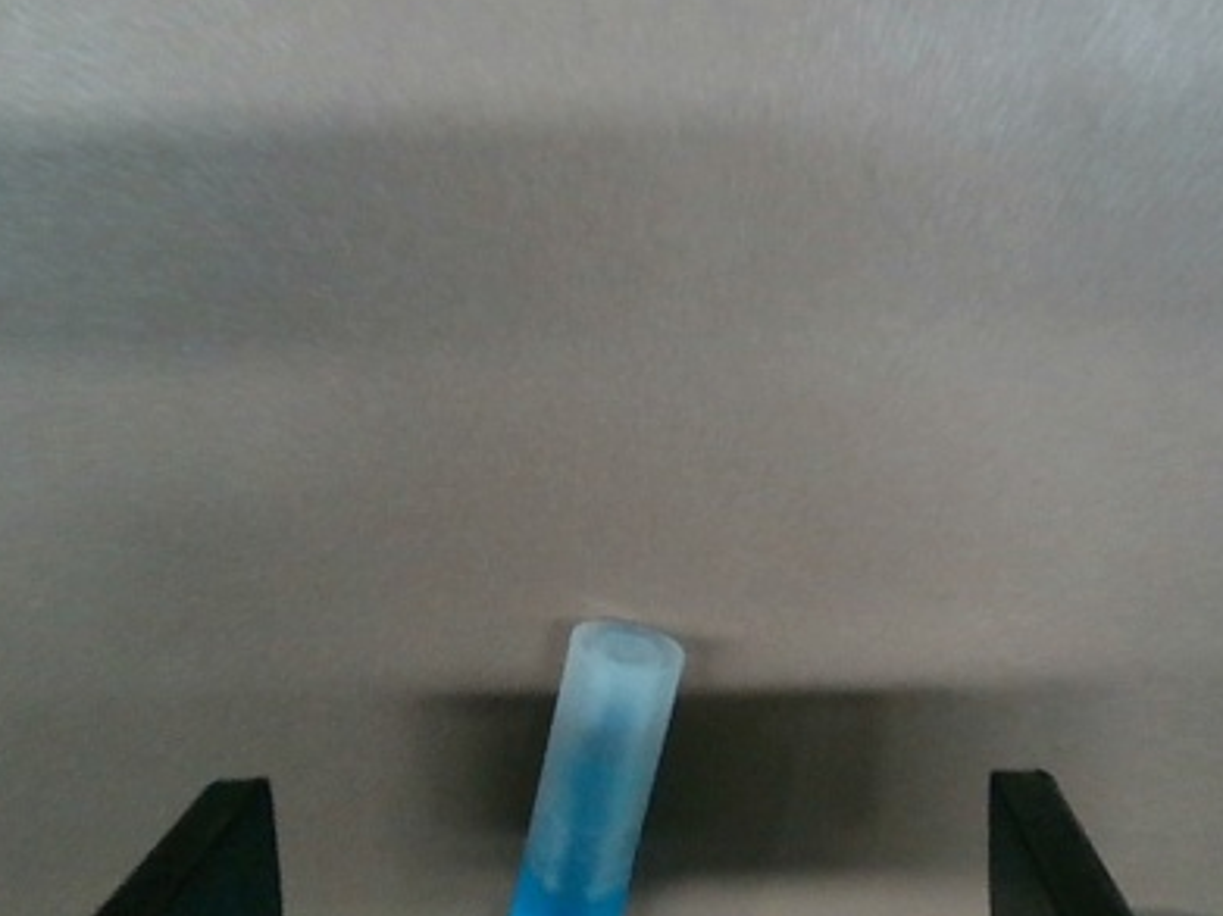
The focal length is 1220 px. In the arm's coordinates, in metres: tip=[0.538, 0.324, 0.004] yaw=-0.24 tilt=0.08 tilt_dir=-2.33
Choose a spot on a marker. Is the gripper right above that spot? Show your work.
Marker: at (580, 851)
Where the gripper would land: (634, 794)
Error right in the image ≈ -0.007 m
Error up in the image ≈ -0.008 m
Image right, in the arm's axes = (cos(yaw), sin(yaw)) = (cos(-0.24), sin(-0.24)) = (0.971, -0.238)
Image up, in the arm's axes = (-sin(yaw), cos(yaw)) = (0.238, 0.971)
Move = error right × image right + error up × image up = -0.007 × (0.971, -0.238) + (-0.008) × (0.238, 0.971) = (-0.009, -0.006) m
New position = tip + move = (0.538, 0.324) + (-0.009, -0.006) = (0.529, 0.318) m
Distance to move = √((-0.009)² + (-0.006)²) = 0.011 m
Lined up (within 0.02 m)? 0.011 < 0.02, so yes
